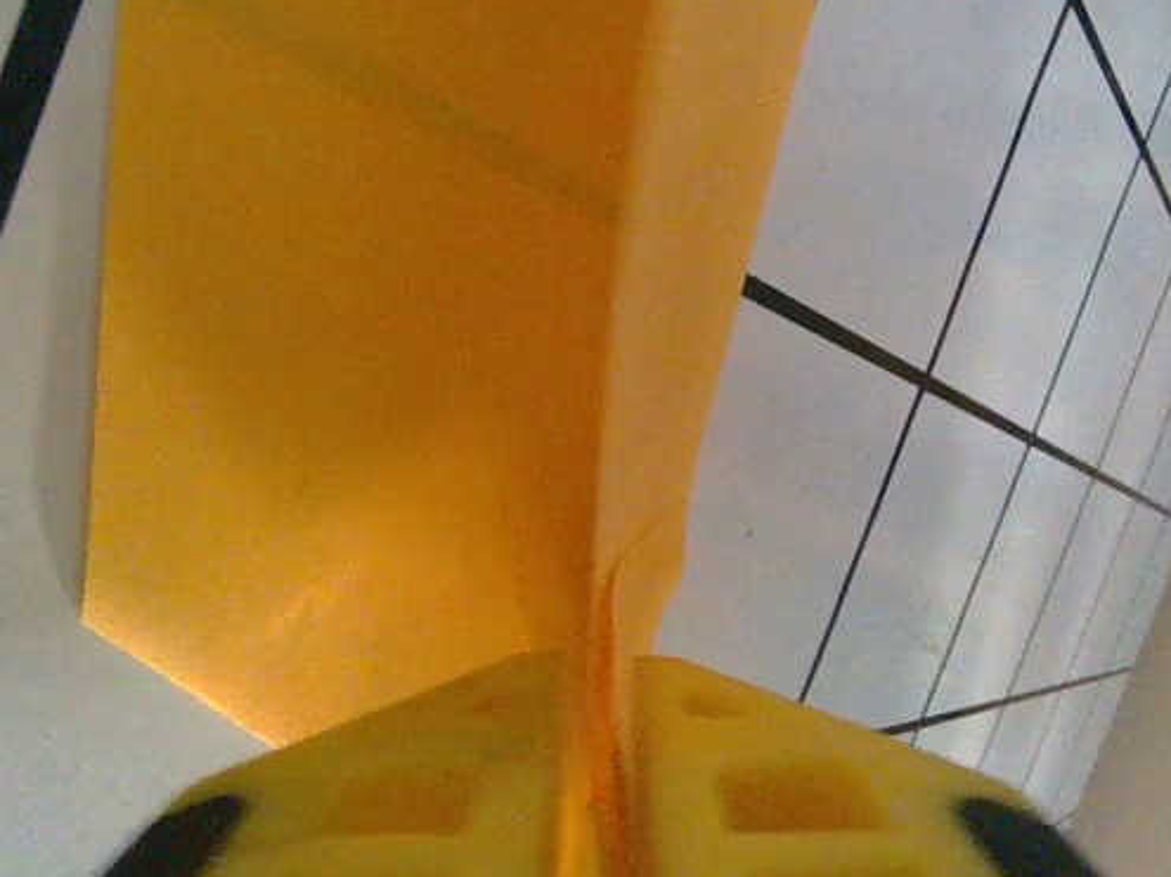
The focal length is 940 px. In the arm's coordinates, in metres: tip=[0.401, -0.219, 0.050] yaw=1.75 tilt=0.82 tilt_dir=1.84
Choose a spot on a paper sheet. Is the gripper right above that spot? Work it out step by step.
Paper sheet: at (374, 258)
Spot straight below the gripper: (389, 559)
Error right in the image ≈ 0.002 m
Error up in the image ≈ 0.038 m
Image right, in the arm's axes = (cos(yaw), sin(yaw)) = (cos(1.75), sin(1.75)) = (-0.178, 0.984)
Image up, in the arm's axes = (-sin(yaw), cos(yaw)) = (-0.984, -0.178)
Move = error right × image right + error up × image up = 0.002 × (-0.178, 0.984) + 0.038 × (-0.984, -0.178) = (-0.038, -0.005) m
New position = tip + move = (0.401, -0.219) + (-0.038, -0.005) = (0.363, -0.224) m
Length of the move = √((-0.038)² + (-0.005)²) = 0.038 m
Lined up (within 0.02 m)? 0.038 ≥ 0.02, so no
